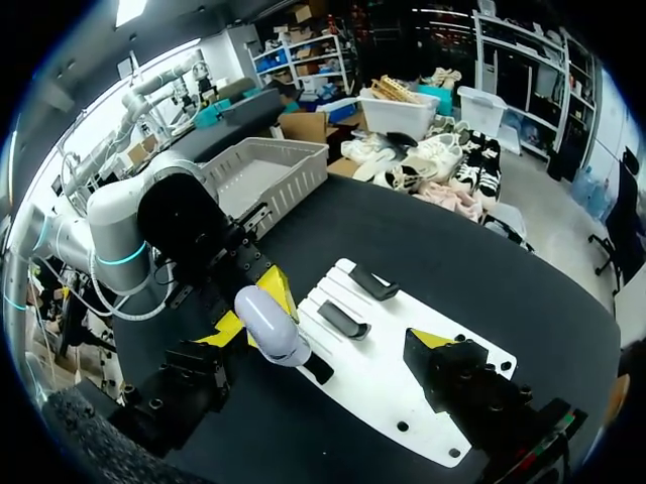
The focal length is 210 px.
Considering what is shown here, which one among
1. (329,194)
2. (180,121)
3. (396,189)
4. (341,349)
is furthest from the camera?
(180,121)

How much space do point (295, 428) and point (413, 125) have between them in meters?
1.210

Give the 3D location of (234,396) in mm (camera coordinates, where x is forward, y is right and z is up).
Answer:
(223, -127, -197)

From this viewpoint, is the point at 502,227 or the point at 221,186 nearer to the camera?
the point at 221,186

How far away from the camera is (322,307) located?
247mm

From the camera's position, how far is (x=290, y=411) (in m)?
0.205

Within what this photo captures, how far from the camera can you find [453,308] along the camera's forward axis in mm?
240

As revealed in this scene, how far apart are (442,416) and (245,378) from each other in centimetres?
25.2

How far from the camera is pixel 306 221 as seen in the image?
390 mm

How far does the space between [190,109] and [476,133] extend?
2156 mm

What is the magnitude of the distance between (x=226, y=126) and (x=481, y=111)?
160.6cm

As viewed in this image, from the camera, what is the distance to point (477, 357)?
57mm

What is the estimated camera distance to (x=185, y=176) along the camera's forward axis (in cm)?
13.1

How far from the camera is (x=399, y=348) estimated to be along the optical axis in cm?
22.2

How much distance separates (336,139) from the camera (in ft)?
5.275

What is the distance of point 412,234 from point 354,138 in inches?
69.39

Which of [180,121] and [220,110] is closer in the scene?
[220,110]

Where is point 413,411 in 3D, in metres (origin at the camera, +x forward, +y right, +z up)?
(0.173, 0.095, -0.176)

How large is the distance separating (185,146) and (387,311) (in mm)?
1812

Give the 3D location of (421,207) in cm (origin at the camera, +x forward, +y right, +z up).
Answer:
(35.6, 17.1, 8.4)

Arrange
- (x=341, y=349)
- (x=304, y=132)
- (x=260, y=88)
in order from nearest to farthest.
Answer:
1. (x=341, y=349)
2. (x=304, y=132)
3. (x=260, y=88)

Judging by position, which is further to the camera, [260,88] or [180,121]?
[260,88]

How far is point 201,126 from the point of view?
1501 mm
